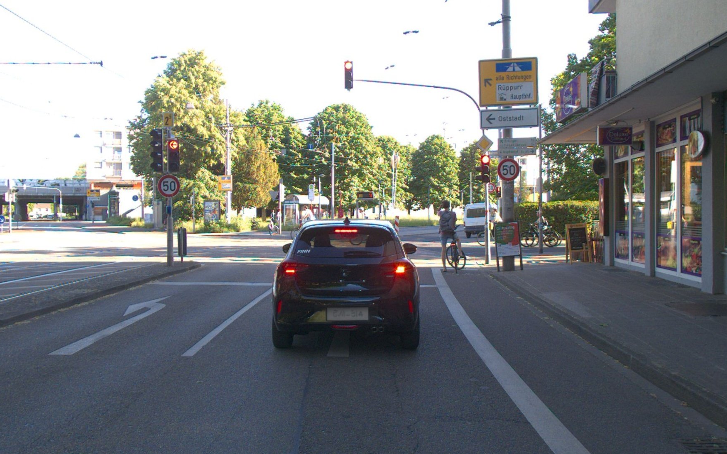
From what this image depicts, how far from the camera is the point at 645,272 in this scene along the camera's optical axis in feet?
47.6

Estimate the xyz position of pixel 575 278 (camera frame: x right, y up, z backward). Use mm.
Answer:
(4431, -1032, -13989)

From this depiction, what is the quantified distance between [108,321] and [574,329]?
255 inches

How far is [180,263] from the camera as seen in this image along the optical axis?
1901 centimetres

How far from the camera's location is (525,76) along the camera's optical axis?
57.9ft

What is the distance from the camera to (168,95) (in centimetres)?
5731

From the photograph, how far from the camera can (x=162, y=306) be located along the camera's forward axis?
11056 millimetres

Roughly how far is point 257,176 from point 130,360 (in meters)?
57.2

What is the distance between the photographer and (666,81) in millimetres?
9987

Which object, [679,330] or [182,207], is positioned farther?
[182,207]

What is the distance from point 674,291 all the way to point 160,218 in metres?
60.1

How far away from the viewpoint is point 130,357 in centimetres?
716

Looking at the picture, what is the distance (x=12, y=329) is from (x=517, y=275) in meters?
10.6

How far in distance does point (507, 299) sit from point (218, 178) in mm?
46471

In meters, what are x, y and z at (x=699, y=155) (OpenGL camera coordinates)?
(5.68, 1.15, -11.26)

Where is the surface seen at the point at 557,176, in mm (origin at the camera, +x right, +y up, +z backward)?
(12701, 3188, -43773)

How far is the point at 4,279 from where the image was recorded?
1571 cm

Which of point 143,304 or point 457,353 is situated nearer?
point 457,353

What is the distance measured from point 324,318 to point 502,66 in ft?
40.8

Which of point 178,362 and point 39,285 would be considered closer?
point 178,362

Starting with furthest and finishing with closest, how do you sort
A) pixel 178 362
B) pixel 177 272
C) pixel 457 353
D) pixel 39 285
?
1. pixel 177 272
2. pixel 39 285
3. pixel 457 353
4. pixel 178 362

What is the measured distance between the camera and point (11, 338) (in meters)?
8.35

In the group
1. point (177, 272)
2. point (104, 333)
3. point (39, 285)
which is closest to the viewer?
point (104, 333)
